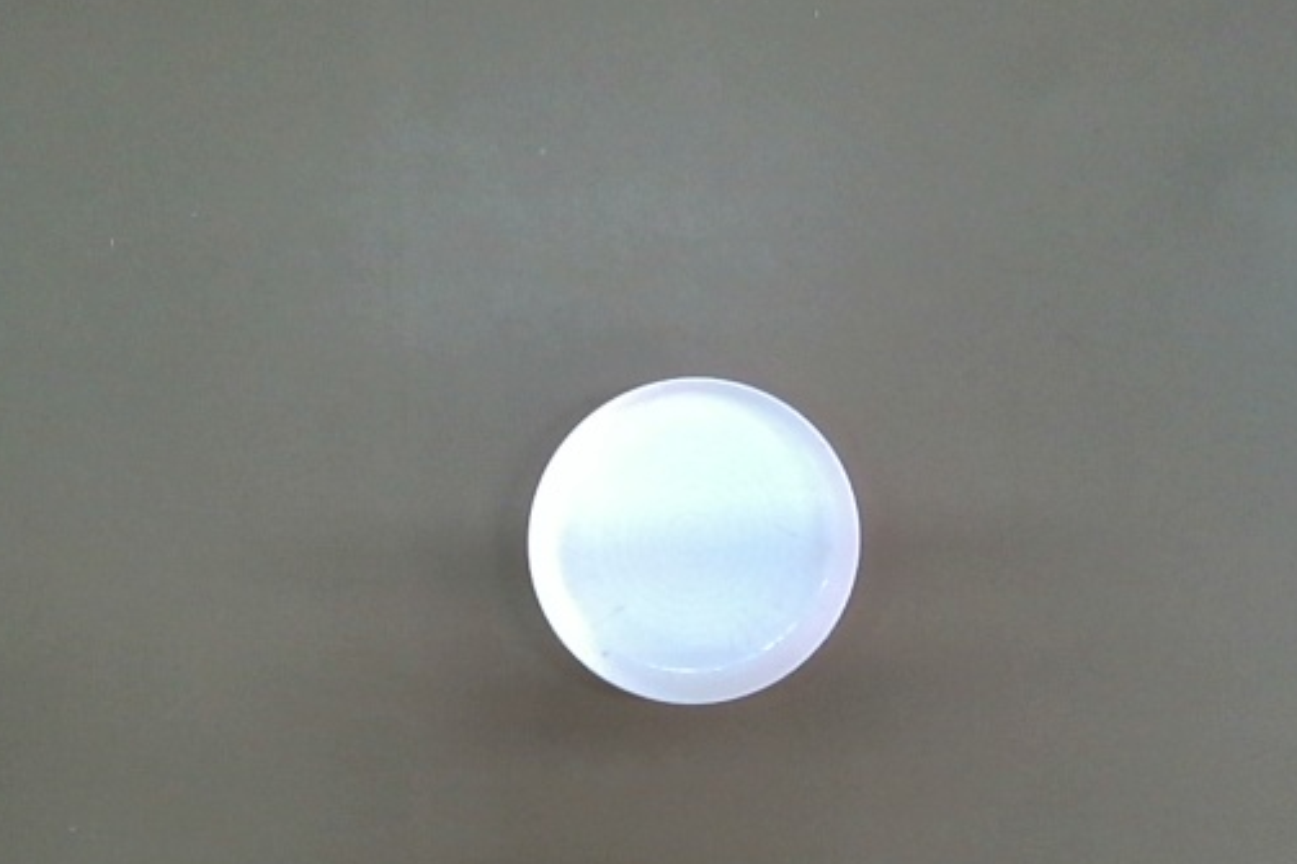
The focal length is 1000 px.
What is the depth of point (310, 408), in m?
0.563
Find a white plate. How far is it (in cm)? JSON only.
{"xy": [694, 540], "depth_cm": 56.8}
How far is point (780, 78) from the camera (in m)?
0.530
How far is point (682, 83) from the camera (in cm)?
53.1
